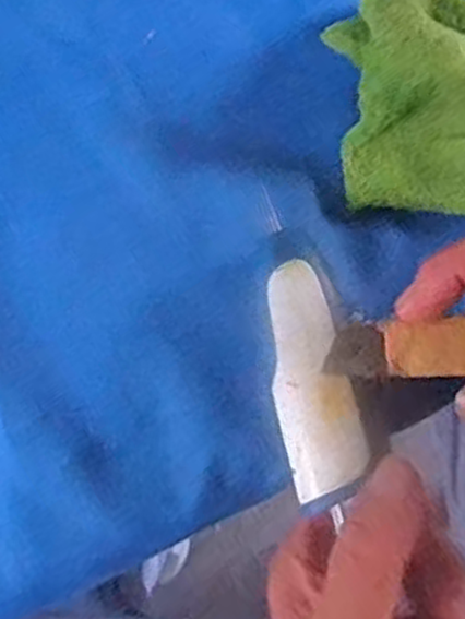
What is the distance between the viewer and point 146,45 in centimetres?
34.5

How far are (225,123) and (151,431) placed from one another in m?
0.129

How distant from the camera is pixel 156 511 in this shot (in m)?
0.315

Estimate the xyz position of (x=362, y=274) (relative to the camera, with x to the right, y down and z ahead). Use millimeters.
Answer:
(51, -15, 327)

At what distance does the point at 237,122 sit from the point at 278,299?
3.30 inches

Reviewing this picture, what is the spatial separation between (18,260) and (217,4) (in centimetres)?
14.4

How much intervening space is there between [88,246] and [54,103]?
6.6 cm

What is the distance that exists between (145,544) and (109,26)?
8.32 inches

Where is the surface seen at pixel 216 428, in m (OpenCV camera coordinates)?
(-0.006, 0.043, 0.322)

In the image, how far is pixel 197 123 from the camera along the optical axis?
0.341 meters

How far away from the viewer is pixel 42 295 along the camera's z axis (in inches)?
12.90

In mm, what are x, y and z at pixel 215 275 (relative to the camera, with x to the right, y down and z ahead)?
(-7, -15, 331)

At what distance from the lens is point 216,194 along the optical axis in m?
0.335

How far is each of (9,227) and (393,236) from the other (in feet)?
0.515

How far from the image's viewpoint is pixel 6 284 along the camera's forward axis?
12.89 inches

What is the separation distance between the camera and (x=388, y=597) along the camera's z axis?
0.897ft

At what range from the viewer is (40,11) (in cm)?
34.5

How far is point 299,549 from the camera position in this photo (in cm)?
31.4
